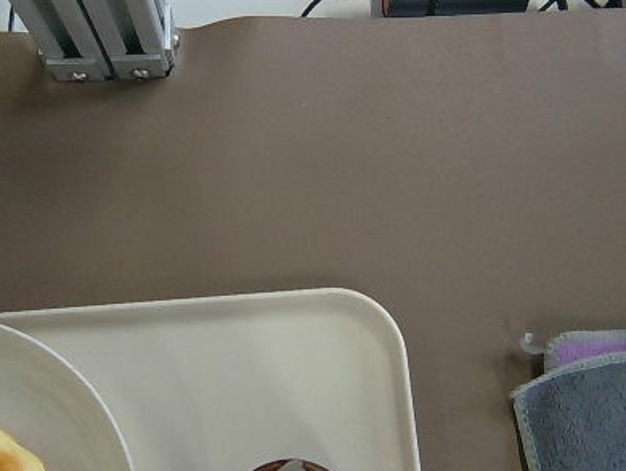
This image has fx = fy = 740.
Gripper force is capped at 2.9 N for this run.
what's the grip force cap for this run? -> 2.9 N
The tray seen at (259, 348) is how far from the camera? A rough figure will do. -> 37 cm
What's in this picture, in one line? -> A brown tabletop with part of a cream tray and a pale dish at the lower left, grey and purple cloths at the right, and a metal frame post at the top left.
How far back from the lens is the point at (313, 135)? A rough figure will do. -> 40 cm
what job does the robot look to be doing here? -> Unclear, maybe tabletop handling of items
Please report the distance between the lens and the point at (12, 204). A rough figure will do. -> 38 cm
Checking: how far is the tray seen at (259, 348) from the point at (262, 426)? A rough figure will do. -> 4 cm
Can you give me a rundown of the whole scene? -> A cream tray with rounded corners sits on a brown surface, with part of a pale round dish and something yellowish at the lower left. A grey fuzzy cloth with a purple one under it is at the right edge. A metal extrusion post stands at the top left, and some dark cables and a black object show along the top edge.
